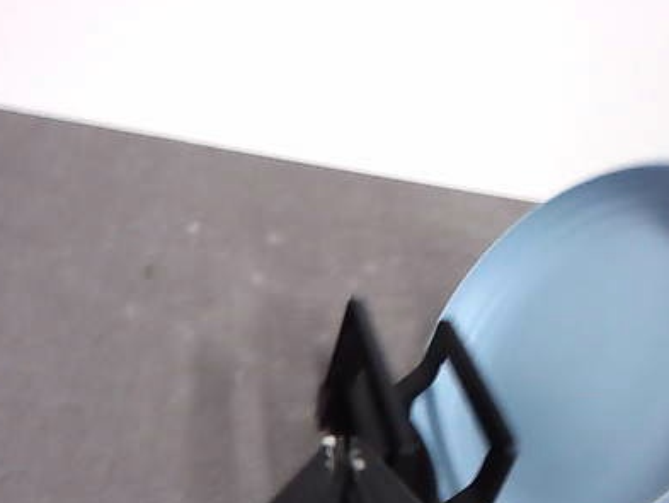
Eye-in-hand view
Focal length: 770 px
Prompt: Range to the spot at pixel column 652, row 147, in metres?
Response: 0.872 metres.

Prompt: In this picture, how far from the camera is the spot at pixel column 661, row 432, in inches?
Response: 12.9 inches.

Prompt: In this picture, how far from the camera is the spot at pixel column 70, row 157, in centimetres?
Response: 67.4 centimetres.

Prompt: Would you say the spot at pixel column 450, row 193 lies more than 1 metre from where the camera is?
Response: No.

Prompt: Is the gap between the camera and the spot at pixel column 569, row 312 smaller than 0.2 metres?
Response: No.

